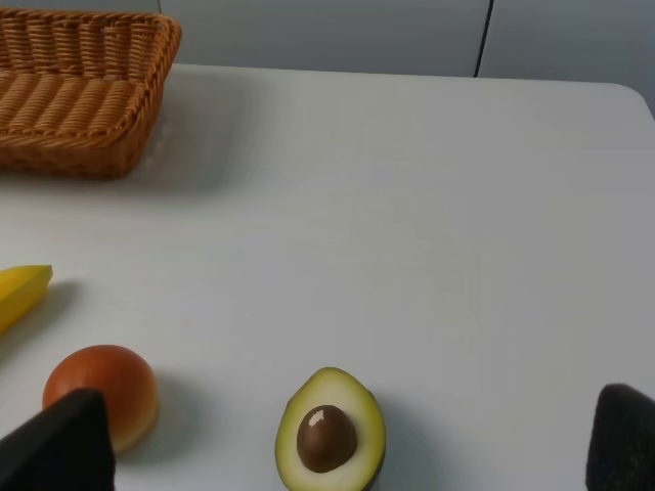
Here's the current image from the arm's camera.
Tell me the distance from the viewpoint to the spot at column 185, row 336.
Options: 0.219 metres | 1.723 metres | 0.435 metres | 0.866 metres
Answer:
0.435 metres
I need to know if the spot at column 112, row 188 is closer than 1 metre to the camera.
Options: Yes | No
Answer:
Yes
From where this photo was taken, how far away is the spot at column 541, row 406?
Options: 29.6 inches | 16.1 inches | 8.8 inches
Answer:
16.1 inches
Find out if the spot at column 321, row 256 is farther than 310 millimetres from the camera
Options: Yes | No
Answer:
Yes
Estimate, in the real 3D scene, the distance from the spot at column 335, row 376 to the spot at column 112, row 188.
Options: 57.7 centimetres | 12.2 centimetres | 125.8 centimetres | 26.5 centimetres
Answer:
26.5 centimetres
